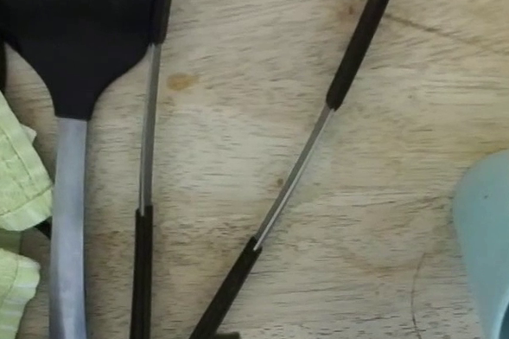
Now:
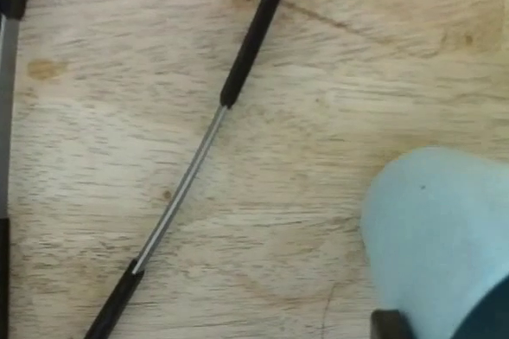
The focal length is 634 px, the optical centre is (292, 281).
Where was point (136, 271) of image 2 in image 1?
[256, 247]
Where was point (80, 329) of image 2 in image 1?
[208, 294]
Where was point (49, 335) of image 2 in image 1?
[183, 299]
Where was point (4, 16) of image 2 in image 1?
[153, 43]
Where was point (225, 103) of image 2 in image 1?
[332, 105]
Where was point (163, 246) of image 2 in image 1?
[276, 225]
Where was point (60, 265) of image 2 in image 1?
[192, 242]
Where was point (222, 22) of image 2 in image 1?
[328, 34]
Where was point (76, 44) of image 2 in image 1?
[206, 59]
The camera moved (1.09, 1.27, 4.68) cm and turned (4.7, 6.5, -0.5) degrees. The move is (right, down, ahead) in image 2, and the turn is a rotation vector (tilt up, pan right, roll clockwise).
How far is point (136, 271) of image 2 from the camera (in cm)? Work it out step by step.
Match in image 1: (256, 247)
Lens distortion: small
Corrected for the turn = (256, 247) rotated by (-4.7, -6.5, 0.5) degrees = (183, 298)
Parallax in x = 183 - 136 = 47 px
Pixels from centre = 183 - 292 = -109 px
Depth = (focal length × move right - pixels from centre × move ahead) / parallax = (634 × 1.09 - (-109) × 4.68) / 47 = (691.06 - (-510.12)) / 47 = 1201.18 / 47 = 25.6 cm
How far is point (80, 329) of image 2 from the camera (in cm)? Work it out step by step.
Match in image 1: (208, 294)
Lens distortion: small
Corrected for the turn = (208, 294) rotated by (-4.7, -6.5, 0.5) degrees = (132, 346)
Parallax in x = 132 - 80 = 52 px
Pixels from centre = 132 - 292 = -160 px
Depth = (focal length × move right - pixels from centre × move ahead) / parallax = (634 × 1.09 - (-160) × 4.68) / 52 = (691.06 - (-748.8)) / 52 = 1439.86 / 52 = 27.7 cm
